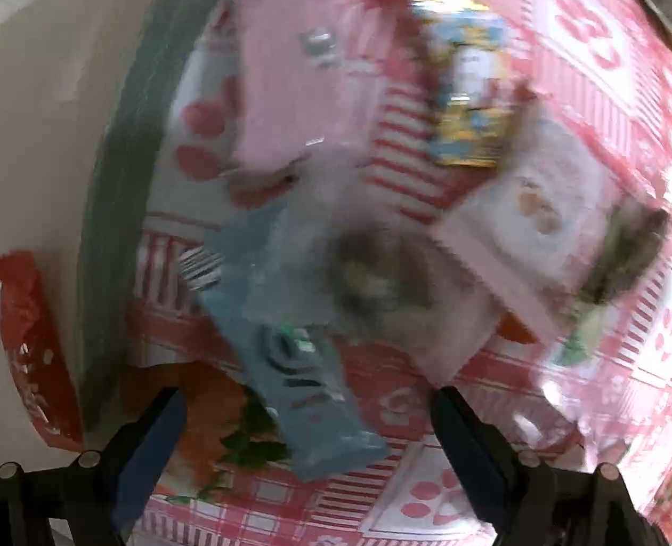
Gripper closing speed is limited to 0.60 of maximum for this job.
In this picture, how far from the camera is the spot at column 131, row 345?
10.2cm

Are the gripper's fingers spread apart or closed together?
The gripper's fingers are spread apart.

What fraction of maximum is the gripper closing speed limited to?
0.60 of maximum

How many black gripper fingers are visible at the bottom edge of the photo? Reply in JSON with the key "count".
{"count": 2}

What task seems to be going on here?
The gripper seems to be picking up or sorting small items from a patterned surface.

